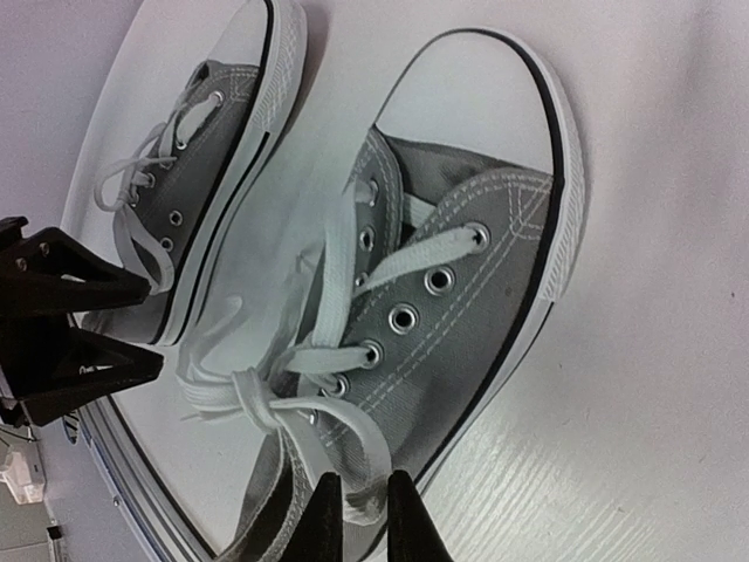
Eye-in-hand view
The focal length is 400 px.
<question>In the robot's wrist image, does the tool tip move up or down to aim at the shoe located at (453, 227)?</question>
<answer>up</answer>
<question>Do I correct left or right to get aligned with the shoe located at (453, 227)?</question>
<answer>right</answer>
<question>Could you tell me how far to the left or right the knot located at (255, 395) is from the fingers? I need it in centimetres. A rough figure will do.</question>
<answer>4 cm to the left</answer>
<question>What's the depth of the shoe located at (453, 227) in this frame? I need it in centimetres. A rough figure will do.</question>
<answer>about 12 cm</answer>
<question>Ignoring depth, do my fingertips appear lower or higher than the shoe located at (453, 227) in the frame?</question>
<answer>lower</answer>
